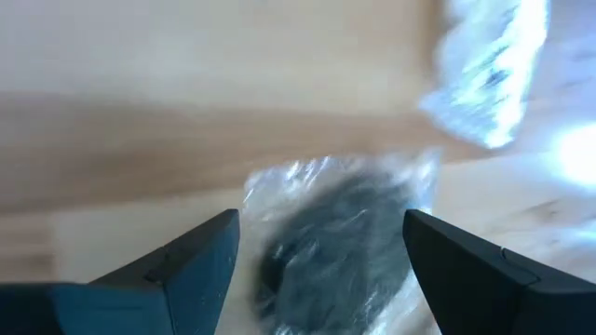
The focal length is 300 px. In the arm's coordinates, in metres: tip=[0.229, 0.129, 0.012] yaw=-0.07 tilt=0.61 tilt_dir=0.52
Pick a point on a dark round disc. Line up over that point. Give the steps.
Dark round disc: at (341, 237)
Going straight down, the gripper lands at: (295, 213)
Offset right in the picture ~ 0.025 m
Offset up in the picture ~ -0.014 m
Picture right, in the arm's axes = (cos(yaw), sin(yaw)) = (cos(-0.07), sin(-0.07)) = (0.998, -0.070)
Picture up, in the arm's axes = (-sin(yaw), cos(yaw)) = (0.070, 0.998)
Move = offset right * picture right + offset up * picture up = 0.025 * (0.998, -0.070) + (-0.014) * (0.070, 0.998) = (0.024, -0.016) m
Target = tip + move = (0.229, 0.129) + (0.024, -0.016) = (0.253, 0.113) m
Distance to move = sqrt(0.024**2 + (-0.016)**2) = 0.029 m
Lined up before moving (within 0.02 m)? 0.029 >= 0.02, so no
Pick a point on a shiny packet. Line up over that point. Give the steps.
Shiny packet: at (494, 69)
Going straight down, the gripper lands at: (295, 213)
Offset right in the picture ~ 0.104 m
Offset up in the picture ~ 0.070 m
Picture right, in the arm's axes = (cos(yaw), sin(yaw)) = (cos(-0.07), sin(-0.07)) = (0.998, -0.070)
Picture up, in the arm's axes = (-sin(yaw), cos(yaw)) = (0.070, 0.998)
Move = offset right * picture right + offset up * picture up = 0.104 * (0.998, -0.070) + 0.070 * (0.070, 0.998) = (0.109, 0.063) m
Target = tip + move = (0.229, 0.129) + (0.109, 0.063) = (0.338, 0.192) m
Distance to move = sqrt(0.109**2 + 0.063**2) = 0.126 m
Lined up before moving (within 0.02 m)? 0.126 >= 0.02, so no
